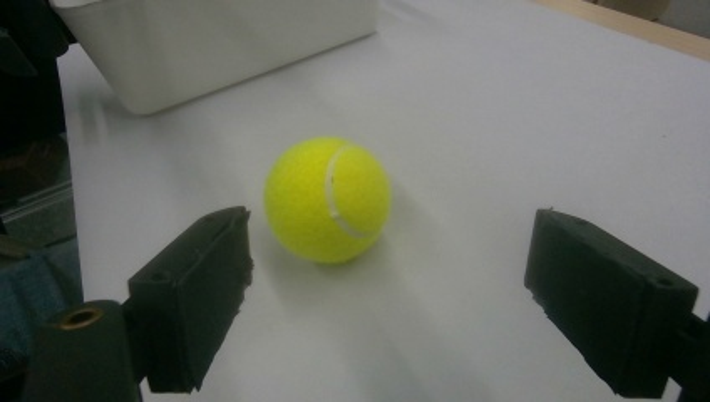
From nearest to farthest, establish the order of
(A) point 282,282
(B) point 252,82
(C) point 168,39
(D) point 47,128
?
(A) point 282,282, (C) point 168,39, (B) point 252,82, (D) point 47,128

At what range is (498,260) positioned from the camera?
0.668 feet

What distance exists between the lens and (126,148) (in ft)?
0.969

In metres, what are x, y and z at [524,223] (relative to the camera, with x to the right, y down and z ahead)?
(0.103, 0.014, 0.219)

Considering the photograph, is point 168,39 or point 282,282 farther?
point 168,39

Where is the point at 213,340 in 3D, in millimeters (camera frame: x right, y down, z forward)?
(-28, 28, 72)

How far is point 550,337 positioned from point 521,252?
0.160ft

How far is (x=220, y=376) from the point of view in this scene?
17.2 centimetres

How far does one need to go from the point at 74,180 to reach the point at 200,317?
0.921ft

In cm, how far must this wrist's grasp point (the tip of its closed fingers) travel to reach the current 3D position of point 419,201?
12.9

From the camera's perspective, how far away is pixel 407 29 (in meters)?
0.402

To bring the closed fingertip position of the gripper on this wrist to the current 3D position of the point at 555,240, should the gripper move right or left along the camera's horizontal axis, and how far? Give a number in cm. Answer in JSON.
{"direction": "right", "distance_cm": 3.8}

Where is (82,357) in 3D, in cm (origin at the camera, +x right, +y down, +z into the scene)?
(-3.7, 2.1, 4.9)

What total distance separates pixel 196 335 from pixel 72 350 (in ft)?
0.062

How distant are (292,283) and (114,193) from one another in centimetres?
15.9

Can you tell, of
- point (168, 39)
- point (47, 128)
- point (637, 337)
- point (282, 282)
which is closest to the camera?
point (637, 337)

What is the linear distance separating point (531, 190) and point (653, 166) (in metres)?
0.087

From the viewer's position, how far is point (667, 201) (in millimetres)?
223

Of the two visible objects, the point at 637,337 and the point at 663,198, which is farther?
the point at 663,198

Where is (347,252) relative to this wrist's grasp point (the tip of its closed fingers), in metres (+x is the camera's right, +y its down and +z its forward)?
(-0.012, 0.019, 0.067)

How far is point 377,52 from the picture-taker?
0.371 m

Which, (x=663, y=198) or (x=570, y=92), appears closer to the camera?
(x=663, y=198)

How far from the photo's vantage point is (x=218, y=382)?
170 millimetres

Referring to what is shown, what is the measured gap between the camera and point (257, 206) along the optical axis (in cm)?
24.3

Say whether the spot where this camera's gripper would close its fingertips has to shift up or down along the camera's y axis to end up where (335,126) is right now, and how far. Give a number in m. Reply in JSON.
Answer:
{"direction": "up", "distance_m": 0.067}

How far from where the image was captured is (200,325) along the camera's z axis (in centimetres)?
6.7

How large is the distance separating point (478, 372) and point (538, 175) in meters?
0.141
